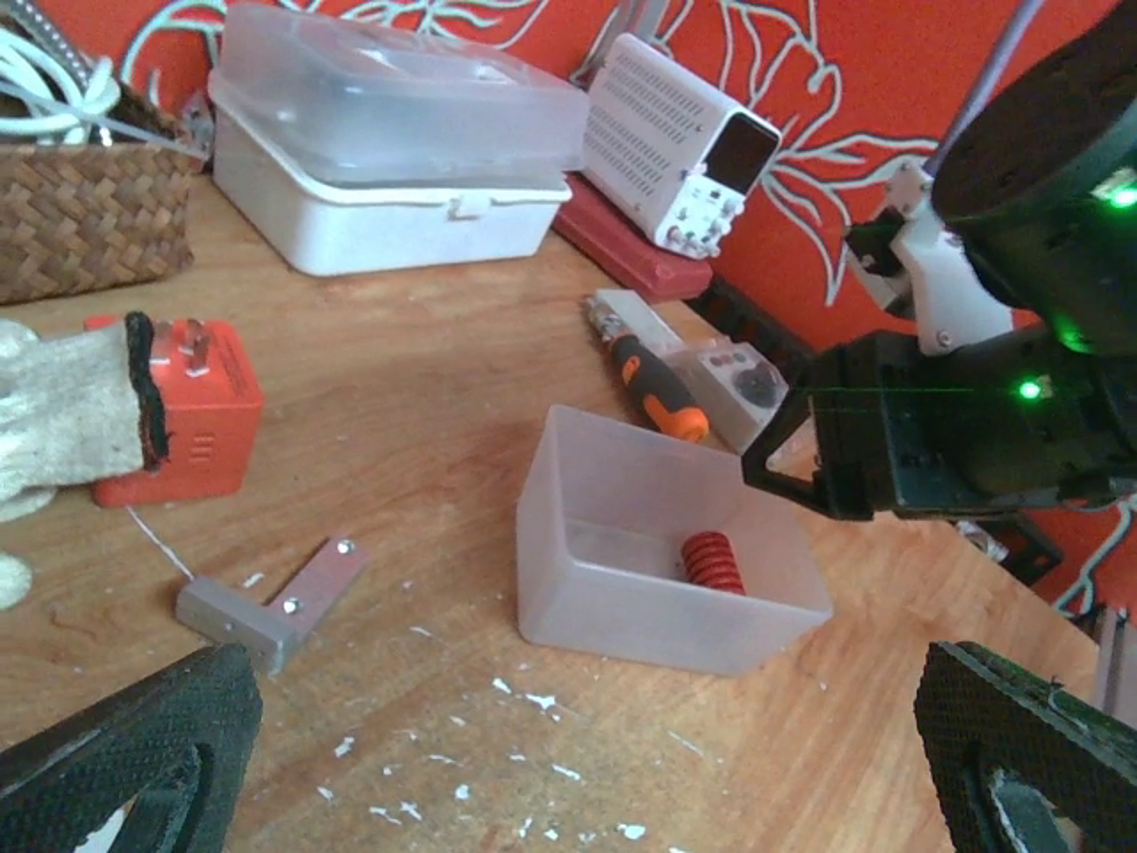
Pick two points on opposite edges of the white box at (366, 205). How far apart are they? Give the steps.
True size ~ 26.9 cm
Edge pixels: (213, 165), (535, 251)
Size in the image = sqrt((535 - 213)**2 + (251 - 165)**2) = 333 px
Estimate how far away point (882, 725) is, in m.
0.39
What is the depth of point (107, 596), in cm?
27.1
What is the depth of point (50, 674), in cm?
24.3
